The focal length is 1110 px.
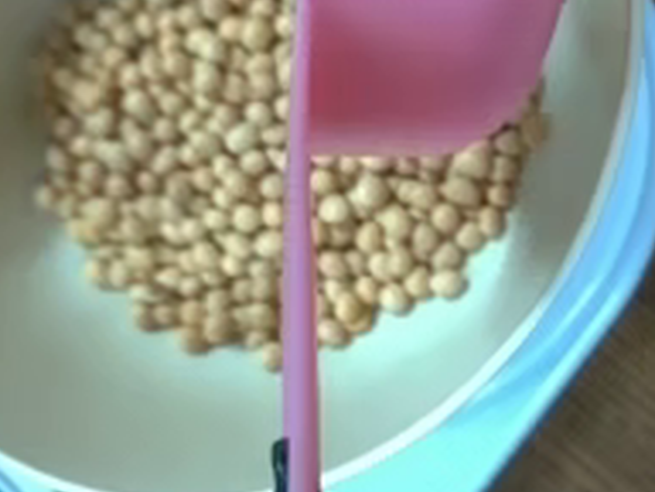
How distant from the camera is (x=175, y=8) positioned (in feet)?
0.82

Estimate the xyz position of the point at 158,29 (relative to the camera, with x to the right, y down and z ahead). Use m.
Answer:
(-0.038, -0.049, 0.249)

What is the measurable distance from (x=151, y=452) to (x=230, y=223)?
0.06 m

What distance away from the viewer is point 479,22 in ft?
0.42

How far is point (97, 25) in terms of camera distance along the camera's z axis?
0.844 feet

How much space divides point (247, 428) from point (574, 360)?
0.08 metres

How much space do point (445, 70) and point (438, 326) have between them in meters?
0.10

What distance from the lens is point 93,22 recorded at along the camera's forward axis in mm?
259

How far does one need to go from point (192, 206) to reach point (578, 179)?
9.4cm

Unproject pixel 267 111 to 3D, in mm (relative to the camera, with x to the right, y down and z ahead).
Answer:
(-13, -29, 238)

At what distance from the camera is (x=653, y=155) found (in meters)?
0.24

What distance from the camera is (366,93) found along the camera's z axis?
5.26 inches

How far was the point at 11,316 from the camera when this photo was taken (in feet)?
0.78

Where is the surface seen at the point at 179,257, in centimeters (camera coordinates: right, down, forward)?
(-3.4, 0.3, 25.1)

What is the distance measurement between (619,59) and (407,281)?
0.08m

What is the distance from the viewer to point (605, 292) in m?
0.24

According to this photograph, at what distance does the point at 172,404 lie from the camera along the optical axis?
224 mm
